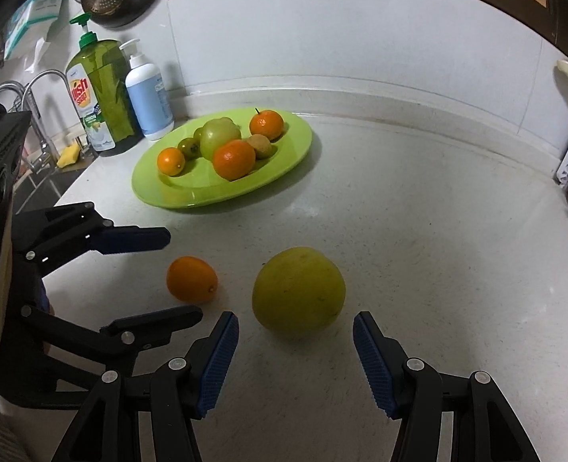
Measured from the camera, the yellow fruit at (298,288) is 11.5cm away.
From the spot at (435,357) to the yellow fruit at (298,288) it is 10.4cm.
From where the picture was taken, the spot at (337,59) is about 28.9cm away.
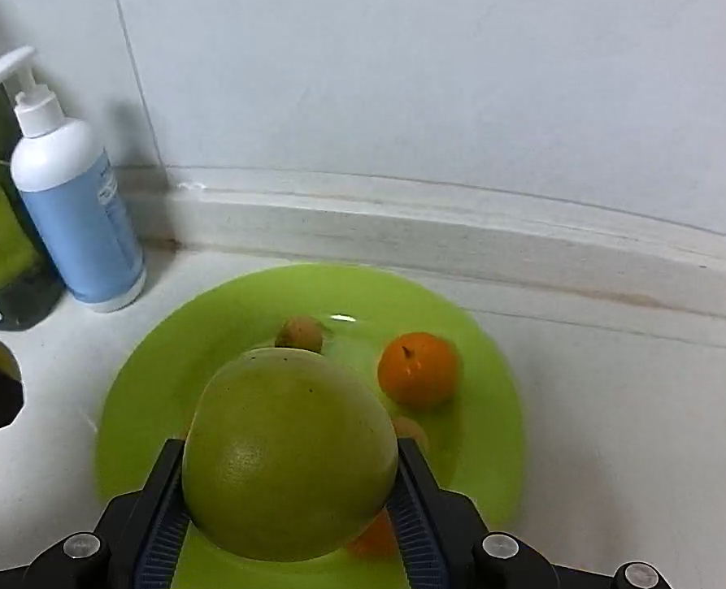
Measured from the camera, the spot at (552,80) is 24.9cm away.
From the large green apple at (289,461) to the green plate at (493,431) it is 17.6cm.
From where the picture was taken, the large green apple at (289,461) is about 8.9cm away.
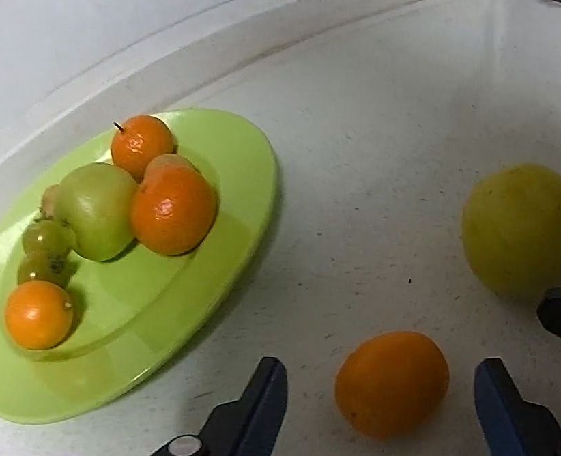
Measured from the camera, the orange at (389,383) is 10.9cm away.
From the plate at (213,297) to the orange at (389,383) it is 7.6cm.
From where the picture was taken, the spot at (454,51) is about 31.2cm away.
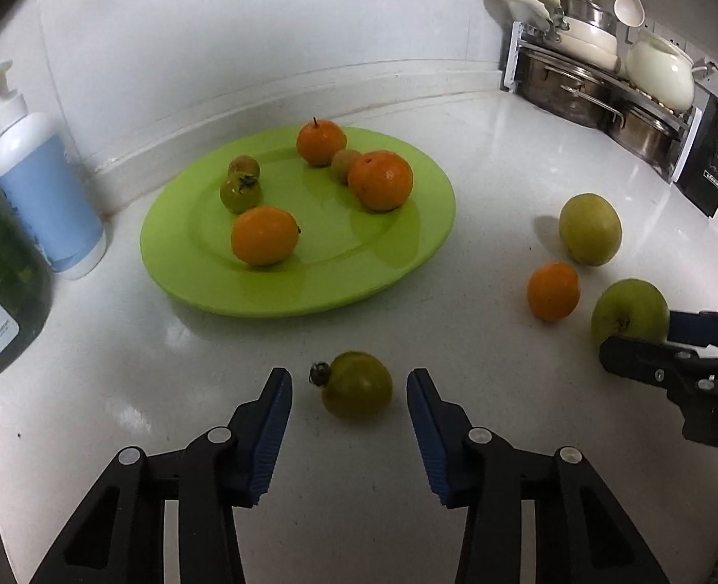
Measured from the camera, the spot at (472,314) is 16.2cm away.
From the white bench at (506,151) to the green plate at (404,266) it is 25.1cm.
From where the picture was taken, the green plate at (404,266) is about 15.8cm away.
